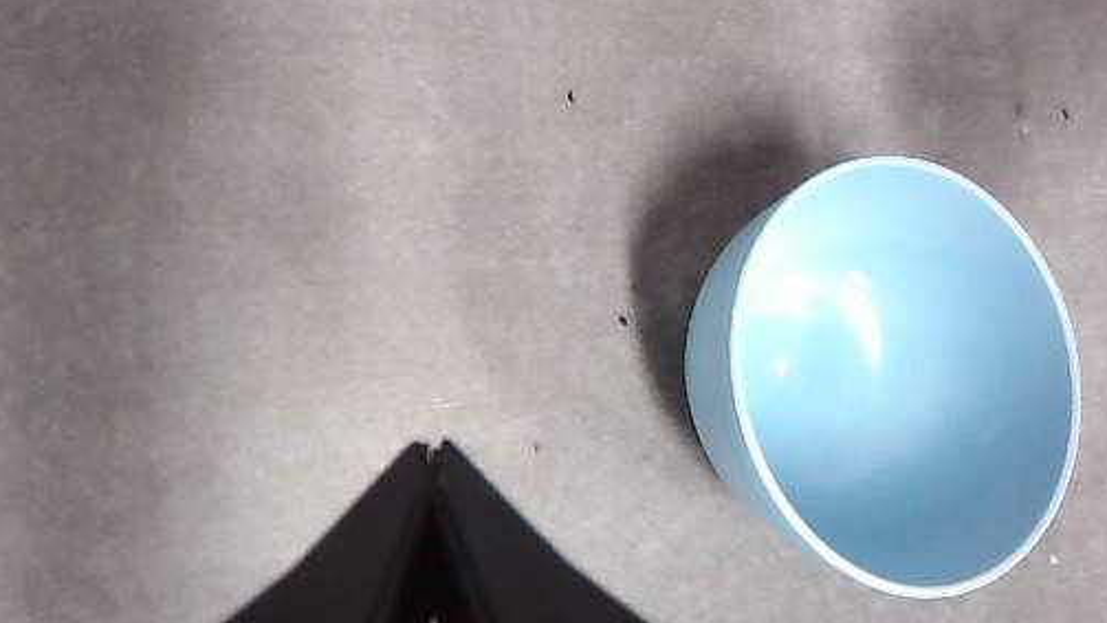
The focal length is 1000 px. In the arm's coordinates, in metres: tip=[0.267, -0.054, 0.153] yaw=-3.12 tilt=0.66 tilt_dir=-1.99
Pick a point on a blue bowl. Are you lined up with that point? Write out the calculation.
Blue bowl: pixel (885, 359)
Spot straight below the gripper: (261, 492)
Gap right in the picture ~ 0.202 m
Gap up in the picture ~ 0.043 m
Picture right, in the arm's axes = (cos(yaw), sin(yaw)) = (cos(-3.12), sin(-3.12)) = (-1.000, -0.022)
Picture up, in the arm's axes = (-sin(yaw), cos(yaw)) = (0.022, -1.000)
Move = gap right * picture right + gap up * picture up = 0.202 * (-1.000, -0.022) + 0.043 * (0.022, -1.000) = (-0.201, -0.047) m
Goal = tip + move = (0.267, -0.054) + (-0.201, -0.047) = (0.066, -0.101) m
Length of the move = sqrt((-0.201)**2 + (-0.047)**2) = 0.206 m
Lined up (within 0.02 m)? 0.206 >= 0.02, so no
